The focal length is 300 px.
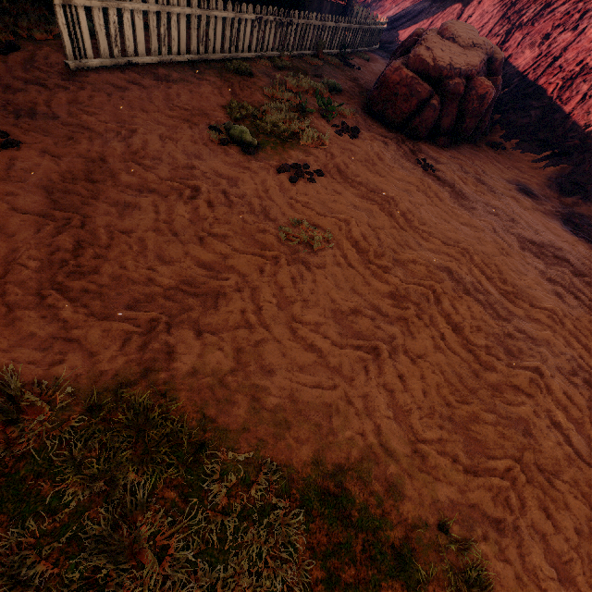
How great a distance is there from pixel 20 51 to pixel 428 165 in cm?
732

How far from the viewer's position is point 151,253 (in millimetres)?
2785

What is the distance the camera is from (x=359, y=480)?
2.04 m

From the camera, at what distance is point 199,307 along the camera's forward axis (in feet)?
8.41

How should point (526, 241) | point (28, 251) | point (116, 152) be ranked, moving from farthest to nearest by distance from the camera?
point (526, 241) > point (116, 152) > point (28, 251)

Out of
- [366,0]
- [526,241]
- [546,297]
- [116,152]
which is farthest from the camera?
[366,0]

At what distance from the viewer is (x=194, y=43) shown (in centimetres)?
611

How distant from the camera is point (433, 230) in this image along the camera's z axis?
461cm

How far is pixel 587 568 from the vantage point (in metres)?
2.12

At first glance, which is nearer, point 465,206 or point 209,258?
point 209,258

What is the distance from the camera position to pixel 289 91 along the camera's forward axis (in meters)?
6.78

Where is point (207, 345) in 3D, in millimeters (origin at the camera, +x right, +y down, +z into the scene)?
(-702, 393, 2352)

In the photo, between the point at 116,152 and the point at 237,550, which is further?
the point at 116,152

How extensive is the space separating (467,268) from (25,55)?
7.35 meters

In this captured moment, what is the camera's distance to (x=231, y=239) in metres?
3.21

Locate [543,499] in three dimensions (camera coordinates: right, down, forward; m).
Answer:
(1.94, 1.59, 2.32)

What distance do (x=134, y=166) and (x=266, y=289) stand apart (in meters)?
2.28

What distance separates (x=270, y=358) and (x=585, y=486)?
9.50 feet

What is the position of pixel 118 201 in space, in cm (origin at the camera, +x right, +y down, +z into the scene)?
(-186, -100, 311)

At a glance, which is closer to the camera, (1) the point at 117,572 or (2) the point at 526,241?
(1) the point at 117,572

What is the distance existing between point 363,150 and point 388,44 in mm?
13837

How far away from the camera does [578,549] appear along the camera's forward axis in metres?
2.17

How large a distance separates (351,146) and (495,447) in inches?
213
